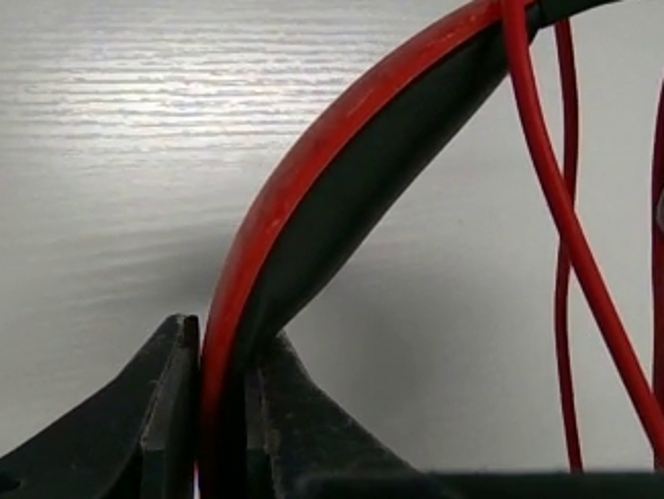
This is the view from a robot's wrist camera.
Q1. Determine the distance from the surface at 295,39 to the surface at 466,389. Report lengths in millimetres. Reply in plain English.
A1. About 126 millimeters apart.

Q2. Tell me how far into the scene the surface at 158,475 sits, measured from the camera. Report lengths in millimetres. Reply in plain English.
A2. 75 millimeters or so.

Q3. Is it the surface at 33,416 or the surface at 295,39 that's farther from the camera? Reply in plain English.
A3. The surface at 295,39, it's more distant.

